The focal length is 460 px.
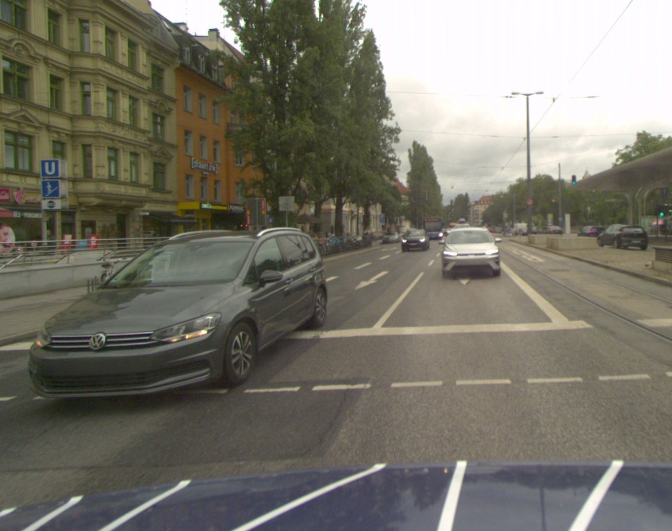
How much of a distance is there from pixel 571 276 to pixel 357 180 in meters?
31.4

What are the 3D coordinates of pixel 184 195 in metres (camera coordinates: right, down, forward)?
(-10.23, -5.25, 37.96)

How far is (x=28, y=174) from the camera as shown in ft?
85.9

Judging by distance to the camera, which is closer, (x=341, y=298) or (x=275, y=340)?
(x=275, y=340)

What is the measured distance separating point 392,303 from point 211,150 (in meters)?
34.0

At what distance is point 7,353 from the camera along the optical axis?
9099 mm

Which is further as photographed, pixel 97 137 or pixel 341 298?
pixel 97 137

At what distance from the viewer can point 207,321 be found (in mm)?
5071

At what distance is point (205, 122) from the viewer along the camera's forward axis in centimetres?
4041

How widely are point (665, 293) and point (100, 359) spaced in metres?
10.4

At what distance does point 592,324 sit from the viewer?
22.4ft

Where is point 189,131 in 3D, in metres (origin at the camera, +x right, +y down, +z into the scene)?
(-10.24, -10.26, 38.79)

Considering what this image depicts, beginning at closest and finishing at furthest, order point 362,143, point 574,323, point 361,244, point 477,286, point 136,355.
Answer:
point 136,355 → point 574,323 → point 477,286 → point 361,244 → point 362,143

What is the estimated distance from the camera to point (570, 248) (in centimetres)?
2206

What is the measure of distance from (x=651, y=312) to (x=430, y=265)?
12325 millimetres

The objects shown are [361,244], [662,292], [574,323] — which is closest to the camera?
[574,323]

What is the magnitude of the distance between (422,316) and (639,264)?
1066 centimetres

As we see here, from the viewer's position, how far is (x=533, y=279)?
42.7 ft

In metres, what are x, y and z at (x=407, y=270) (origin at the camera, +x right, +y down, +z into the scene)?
(2.99, 0.20, 18.10)

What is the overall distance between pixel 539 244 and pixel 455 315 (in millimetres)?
24920

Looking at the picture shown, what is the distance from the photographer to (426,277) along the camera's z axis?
49.9 feet

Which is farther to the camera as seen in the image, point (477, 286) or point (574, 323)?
point (477, 286)

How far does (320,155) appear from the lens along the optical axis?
34.3 metres
